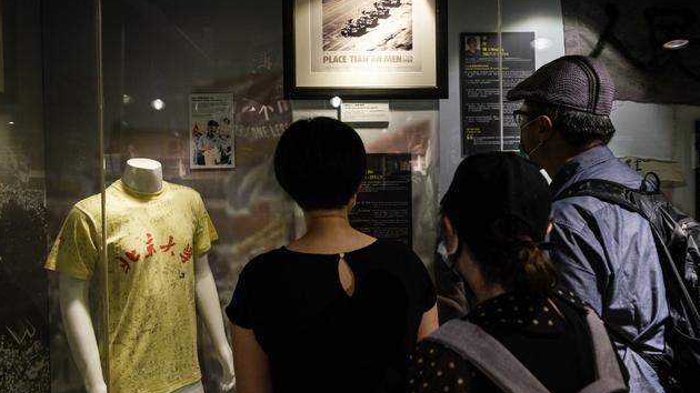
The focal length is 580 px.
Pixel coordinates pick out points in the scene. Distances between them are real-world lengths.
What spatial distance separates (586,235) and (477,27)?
116 centimetres

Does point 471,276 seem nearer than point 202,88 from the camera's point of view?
Yes

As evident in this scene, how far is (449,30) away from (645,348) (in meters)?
1.35

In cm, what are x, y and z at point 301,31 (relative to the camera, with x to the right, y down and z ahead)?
(-18, -63, 219)

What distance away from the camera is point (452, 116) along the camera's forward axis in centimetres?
220

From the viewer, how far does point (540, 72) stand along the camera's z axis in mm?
1545

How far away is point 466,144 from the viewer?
2.18 m

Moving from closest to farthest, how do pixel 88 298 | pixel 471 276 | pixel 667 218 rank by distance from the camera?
pixel 471 276
pixel 667 218
pixel 88 298

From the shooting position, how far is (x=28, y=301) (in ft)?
6.76

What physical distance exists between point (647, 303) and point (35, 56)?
2102 mm

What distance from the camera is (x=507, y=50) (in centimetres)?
220

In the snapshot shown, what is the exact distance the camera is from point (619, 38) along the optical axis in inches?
87.9

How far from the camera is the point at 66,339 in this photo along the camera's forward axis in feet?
6.51

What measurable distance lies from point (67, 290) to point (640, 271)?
5.63 feet

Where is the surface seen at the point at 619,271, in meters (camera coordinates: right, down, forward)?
(0.62, 0.17, 1.32)

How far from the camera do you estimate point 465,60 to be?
86.7 inches

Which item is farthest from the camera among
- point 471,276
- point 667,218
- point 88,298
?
point 88,298

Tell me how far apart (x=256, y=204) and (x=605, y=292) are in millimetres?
1308

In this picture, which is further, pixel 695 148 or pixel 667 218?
pixel 695 148

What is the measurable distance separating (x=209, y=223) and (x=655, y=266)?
1.50 m

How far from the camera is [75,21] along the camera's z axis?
84.4 inches

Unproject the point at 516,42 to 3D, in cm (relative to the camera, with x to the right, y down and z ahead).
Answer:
(63, -59, 220)
